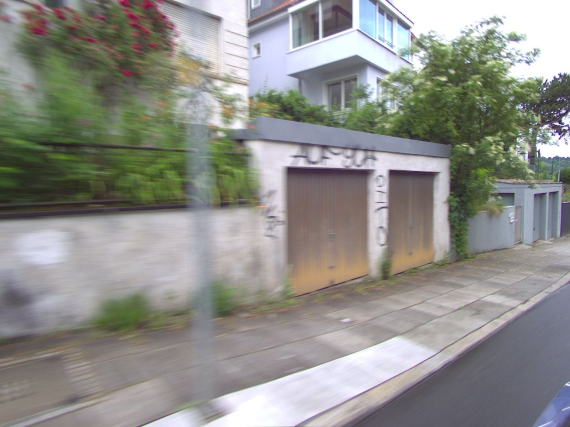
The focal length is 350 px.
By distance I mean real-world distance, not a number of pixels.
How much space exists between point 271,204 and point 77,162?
244cm

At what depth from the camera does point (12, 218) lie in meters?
3.18

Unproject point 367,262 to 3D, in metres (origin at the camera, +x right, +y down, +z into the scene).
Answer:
(1.60, 0.91, 6.83)

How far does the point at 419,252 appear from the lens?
26.7 ft

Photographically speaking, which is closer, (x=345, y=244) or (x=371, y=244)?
(x=345, y=244)

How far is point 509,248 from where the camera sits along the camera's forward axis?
1200 centimetres

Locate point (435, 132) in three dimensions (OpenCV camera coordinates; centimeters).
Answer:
(388, -203, 902)

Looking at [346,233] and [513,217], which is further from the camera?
[513,217]

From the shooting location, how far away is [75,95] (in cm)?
360

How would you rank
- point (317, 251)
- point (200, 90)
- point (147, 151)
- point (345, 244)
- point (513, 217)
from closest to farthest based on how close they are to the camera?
point (200, 90) → point (147, 151) → point (317, 251) → point (345, 244) → point (513, 217)

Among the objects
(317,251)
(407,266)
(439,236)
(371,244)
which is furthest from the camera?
(439,236)

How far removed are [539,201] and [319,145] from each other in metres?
15.4

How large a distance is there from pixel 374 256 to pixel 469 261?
3595 mm

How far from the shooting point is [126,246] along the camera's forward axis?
12.5 ft

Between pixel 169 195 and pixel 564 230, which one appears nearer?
pixel 169 195

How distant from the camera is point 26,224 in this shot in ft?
10.7

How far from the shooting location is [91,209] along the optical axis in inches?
140

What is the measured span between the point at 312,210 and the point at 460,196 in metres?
5.00

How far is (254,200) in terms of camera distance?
4.77 meters

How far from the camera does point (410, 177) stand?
7789 millimetres

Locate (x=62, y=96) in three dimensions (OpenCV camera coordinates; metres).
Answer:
(-2.15, -1.09, 3.47)

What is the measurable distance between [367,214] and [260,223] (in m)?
2.64

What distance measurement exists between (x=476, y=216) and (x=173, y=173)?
8311 millimetres
